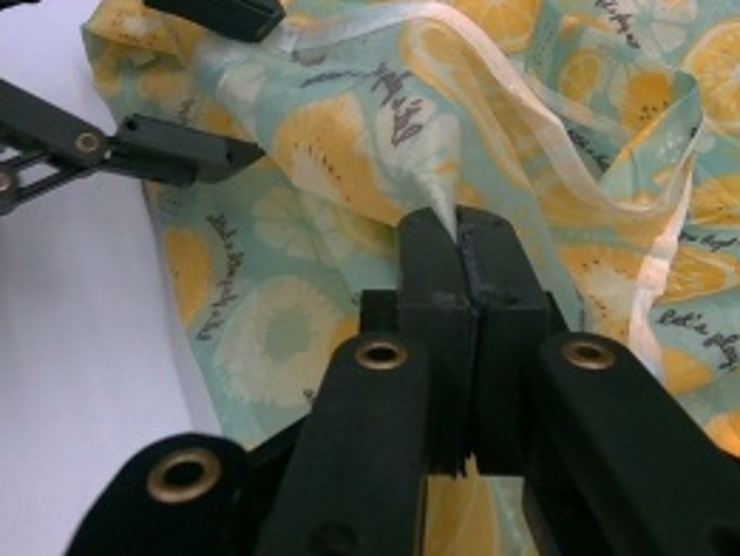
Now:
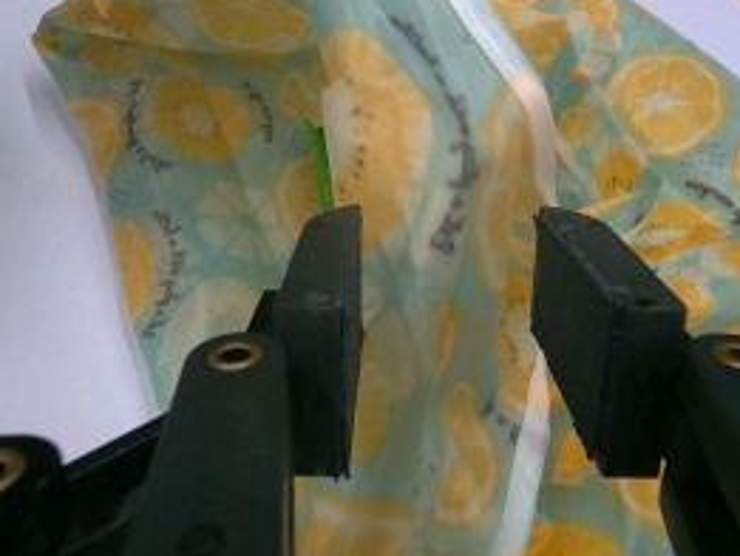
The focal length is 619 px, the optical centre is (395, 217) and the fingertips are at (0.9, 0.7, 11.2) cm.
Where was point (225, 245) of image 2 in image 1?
[283, 245]
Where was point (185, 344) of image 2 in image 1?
[246, 343]
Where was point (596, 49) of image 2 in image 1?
[668, 20]
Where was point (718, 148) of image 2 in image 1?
out of view
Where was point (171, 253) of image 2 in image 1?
[227, 256]
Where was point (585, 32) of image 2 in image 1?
[653, 2]
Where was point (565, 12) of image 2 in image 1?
out of view
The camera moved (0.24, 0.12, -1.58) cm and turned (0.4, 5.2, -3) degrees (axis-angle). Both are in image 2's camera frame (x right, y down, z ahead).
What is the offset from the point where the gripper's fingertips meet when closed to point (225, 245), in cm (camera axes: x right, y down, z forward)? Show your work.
Match in image 1: (283, 245)
Lens distortion: small
With the camera's turn undone = (283, 245) rotated by (-0.4, -5.2, 3) degrees = (222, 242)
Shift in x = 222 - 225 = -3 px, too small to triangulate
Estimated depth ≈ 23.2 cm
Right of the camera = (x - centre x) · depth / focal length = (225 - 395) · 23.2 / 619 = -6.4 cm
Down from the camera = (y - centre y) · depth / focal length = (245 - 217) · 23.2 / 619 = 1.0 cm
Offset = (right, down, depth) - fingertips = (-6.4, 1.0, 23.2) - (0.9, 0.7, 11.2) = (-7.3, 0.3, 12.0) cm
Would the fingertips close on that exact spot? no
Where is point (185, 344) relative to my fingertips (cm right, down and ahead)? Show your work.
Match in image 1: (246, 343)
Lens distortion: small
With the camera's turn undone = (246, 343) rotated by (-0.4, -5.2, 3) degrees = (178, 341)
Shift in x = 178 - 185 = -7 px, too small to triangulate
Estimated depth ≈ 21.0 cm
Right of the camera = (x - centre x) · depth / focal length = (185 - 395) · 21.0 / 619 = -7.1 cm
Down from the camera = (y - centre y) · depth / focal length = (344 - 217) · 21.0 / 619 = 4.3 cm
Offset = (right, down, depth) - fingertips = (-7.1, 4.3, 21.0) - (0.9, 0.7, 11.2) = (-8.0, 3.6, 9.8) cm
Would the fingertips close on that exact spot? no
